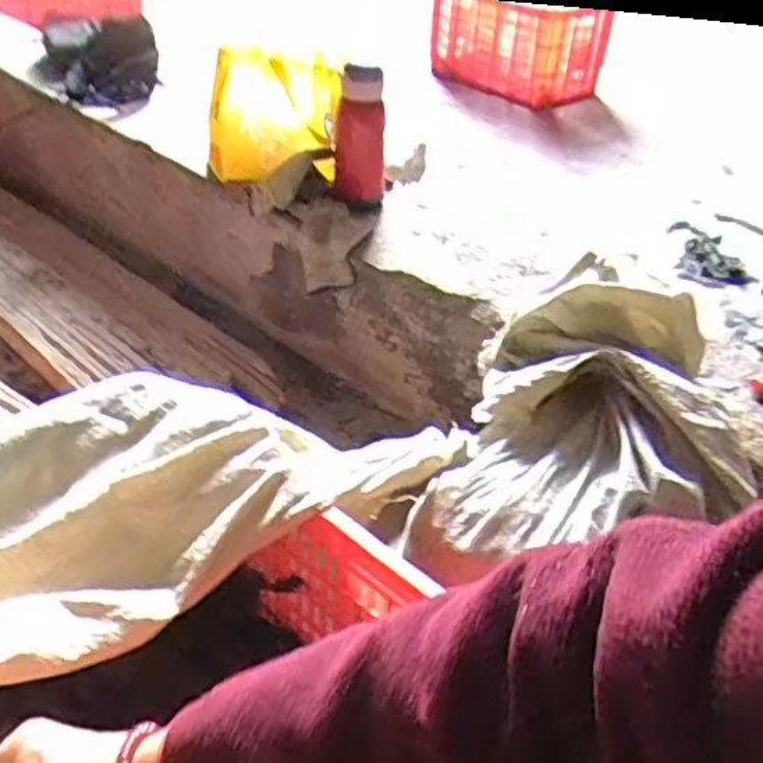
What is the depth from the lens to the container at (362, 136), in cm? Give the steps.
Edge pixels: (360, 65), (358, 208)
Physical span across the line of sight ≈ 22.3 cm
Span in the image = √((360 - 358)² + (208 - 65)²) = 143 px
Focal length ≈ 790 px
Distance from the camera = focal length × physical span / span in the image = 790 × 22.3 / 143 = 123.2 cm
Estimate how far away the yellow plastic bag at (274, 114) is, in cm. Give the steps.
Edge pixels: (252, 45), (252, 183)
Physical span across the line of sight ≈ 22.2 cm
Span in the image = 183 - 45 = 138 px
Distance from the camera = focal length × physical span / span in the image = 790 × 22.2 / 138 = 127.1 cm
